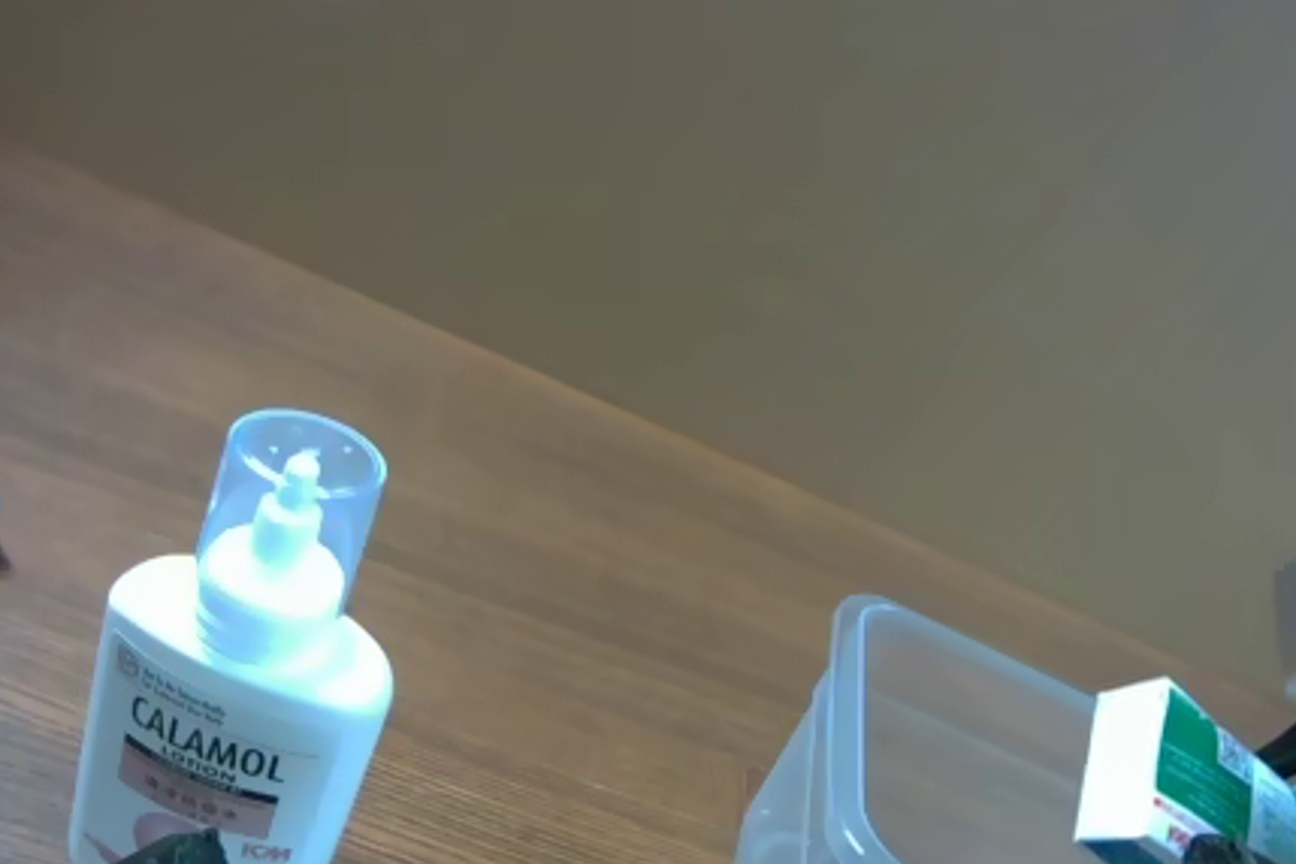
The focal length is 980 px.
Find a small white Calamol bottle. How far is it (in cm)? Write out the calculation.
Location: (234, 732)
Edge pixels: (107, 615), (384, 720)
Apparent span = √((384 - 107)² + (720 - 615)²) = 296 px
Real span ≈ 5.8 cm
Distance = focal length × real span / apparent span = 980 × 5.8 / 296 = 19.2 cm
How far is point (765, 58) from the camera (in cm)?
51.4
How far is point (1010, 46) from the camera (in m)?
0.507
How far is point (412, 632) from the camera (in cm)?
36.7
